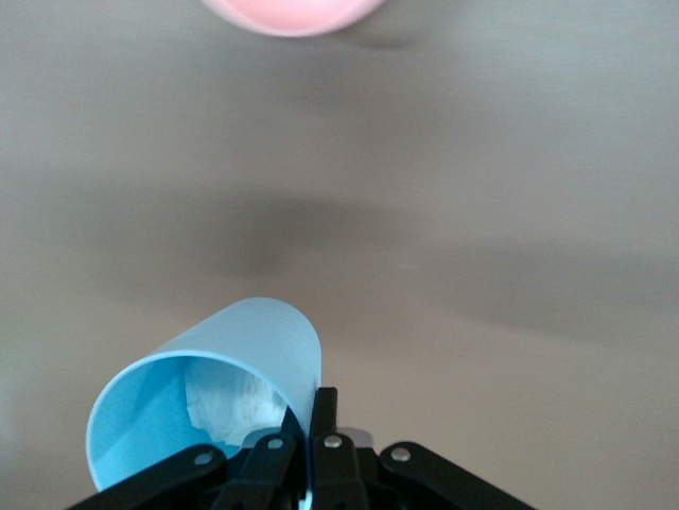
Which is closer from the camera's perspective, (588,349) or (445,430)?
(588,349)

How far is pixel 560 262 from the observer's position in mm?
293

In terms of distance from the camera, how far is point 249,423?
0.196 m

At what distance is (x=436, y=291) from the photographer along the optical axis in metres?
0.328

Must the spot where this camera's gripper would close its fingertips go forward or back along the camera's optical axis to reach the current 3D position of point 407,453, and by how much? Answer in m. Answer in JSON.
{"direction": "back", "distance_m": 0.056}

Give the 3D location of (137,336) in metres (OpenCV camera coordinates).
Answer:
(-0.222, 0.086, 0.442)

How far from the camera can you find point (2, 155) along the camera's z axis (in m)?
0.375

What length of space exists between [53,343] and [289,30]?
1.517ft

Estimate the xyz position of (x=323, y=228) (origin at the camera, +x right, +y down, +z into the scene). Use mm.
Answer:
(-15, -22, 328)

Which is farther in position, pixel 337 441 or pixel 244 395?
pixel 244 395

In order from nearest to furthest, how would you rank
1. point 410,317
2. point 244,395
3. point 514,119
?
point 244,395, point 514,119, point 410,317

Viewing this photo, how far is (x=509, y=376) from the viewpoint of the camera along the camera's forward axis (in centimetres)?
34.7

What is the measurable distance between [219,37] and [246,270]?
0.184 meters

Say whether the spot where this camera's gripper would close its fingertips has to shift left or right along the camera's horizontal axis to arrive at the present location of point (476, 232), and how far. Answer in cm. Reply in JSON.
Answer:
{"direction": "right", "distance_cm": 10.9}

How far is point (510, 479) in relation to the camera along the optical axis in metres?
0.401

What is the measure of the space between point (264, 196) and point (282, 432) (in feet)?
0.762

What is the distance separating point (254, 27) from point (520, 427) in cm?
38.1

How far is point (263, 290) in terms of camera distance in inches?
14.61

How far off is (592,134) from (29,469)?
0.846 m

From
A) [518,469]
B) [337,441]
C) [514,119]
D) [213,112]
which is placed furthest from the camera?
[518,469]

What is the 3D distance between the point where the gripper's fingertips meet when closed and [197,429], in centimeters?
6.6

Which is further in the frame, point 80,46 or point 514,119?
point 80,46

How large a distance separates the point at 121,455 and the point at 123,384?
28 mm

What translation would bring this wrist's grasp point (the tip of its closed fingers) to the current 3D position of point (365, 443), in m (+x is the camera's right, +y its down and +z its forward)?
(0.032, 0.111, 0.211)

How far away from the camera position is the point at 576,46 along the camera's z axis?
0.770 feet

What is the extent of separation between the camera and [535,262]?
0.298 meters

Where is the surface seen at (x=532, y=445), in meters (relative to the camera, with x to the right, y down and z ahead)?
(0.175, 0.174, 0.375)
